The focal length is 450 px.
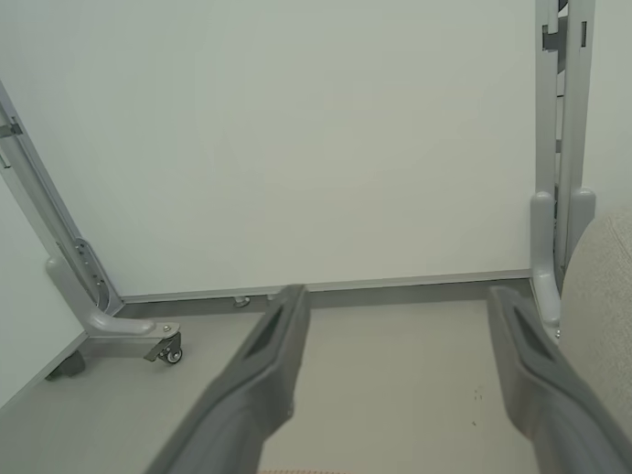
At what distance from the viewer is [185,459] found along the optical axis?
0.219 ft

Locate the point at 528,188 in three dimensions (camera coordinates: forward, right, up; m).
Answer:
(0.746, 0.369, 0.086)

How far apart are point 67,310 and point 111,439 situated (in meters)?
0.288

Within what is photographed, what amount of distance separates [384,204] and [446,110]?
0.660 ft

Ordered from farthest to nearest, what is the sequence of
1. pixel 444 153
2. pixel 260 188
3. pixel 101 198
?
pixel 101 198 > pixel 260 188 > pixel 444 153

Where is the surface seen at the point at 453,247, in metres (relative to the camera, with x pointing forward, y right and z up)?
(0.835, 0.262, -0.020)

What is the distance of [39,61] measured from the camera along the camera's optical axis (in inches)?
34.59

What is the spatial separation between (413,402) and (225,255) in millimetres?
499

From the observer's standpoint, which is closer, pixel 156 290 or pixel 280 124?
pixel 280 124

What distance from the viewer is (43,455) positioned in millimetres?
831

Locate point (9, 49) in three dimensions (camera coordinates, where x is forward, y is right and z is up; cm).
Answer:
(88.3, -54.3, 33.3)

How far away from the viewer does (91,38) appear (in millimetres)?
831

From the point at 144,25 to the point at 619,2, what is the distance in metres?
0.734

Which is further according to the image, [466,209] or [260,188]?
[260,188]

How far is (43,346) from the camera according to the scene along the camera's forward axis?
91.5 cm

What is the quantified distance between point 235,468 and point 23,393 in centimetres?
98.7

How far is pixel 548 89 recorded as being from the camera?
670 millimetres

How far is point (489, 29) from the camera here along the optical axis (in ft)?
2.158

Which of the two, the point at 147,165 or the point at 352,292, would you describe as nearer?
the point at 147,165

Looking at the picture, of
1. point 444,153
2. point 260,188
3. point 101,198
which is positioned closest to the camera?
point 444,153

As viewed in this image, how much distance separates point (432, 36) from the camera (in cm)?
68.5

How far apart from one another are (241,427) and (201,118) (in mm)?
833

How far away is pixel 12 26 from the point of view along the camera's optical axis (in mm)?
858
